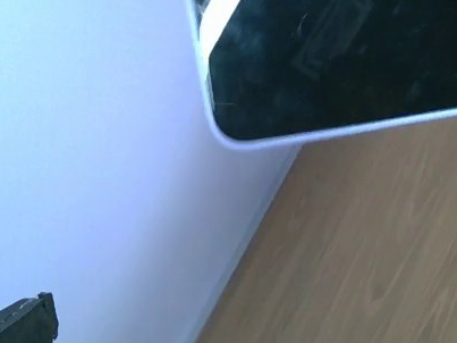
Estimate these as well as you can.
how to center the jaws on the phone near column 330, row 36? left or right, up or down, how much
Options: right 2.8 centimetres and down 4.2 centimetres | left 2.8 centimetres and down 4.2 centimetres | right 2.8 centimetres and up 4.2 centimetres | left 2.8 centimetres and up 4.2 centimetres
right 2.8 centimetres and up 4.2 centimetres
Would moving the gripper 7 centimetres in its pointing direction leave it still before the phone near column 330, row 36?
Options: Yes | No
Yes
